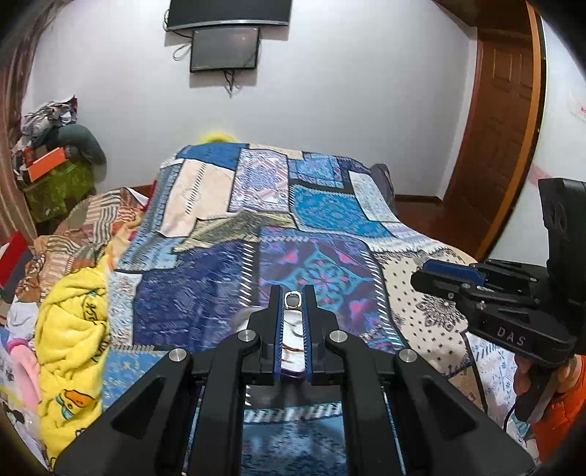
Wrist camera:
Give the depth of the spot at 237,115 relative to the camera. [centimeters] Roughly is fine.
Answer:
123 centimetres
How far does the camera sit from the spot at 428,121? [centimeters] Roughly is fine.
Answer:
146 centimetres
Find the real distance, not the image one, between the spot at 449,350 and the spot at 345,253. [centimeters] Roughly is fine.
Answer:
23 centimetres
Answer this for the image: the spot at 345,253 closer to the camera than the spot at 449,350? Answer yes or no.
Answer:
no
which is deeper the spot at 270,284 or the spot at 362,93
Answer:
the spot at 362,93
Length of the straight line joining the spot at 428,121 and the spot at 156,209? [centimeters] Roughly is fine.
Answer:
198 centimetres
Would you say the spot at 156,209 lies more than 80 centimetres from where the camera is? Answer yes or no.
Answer:
no
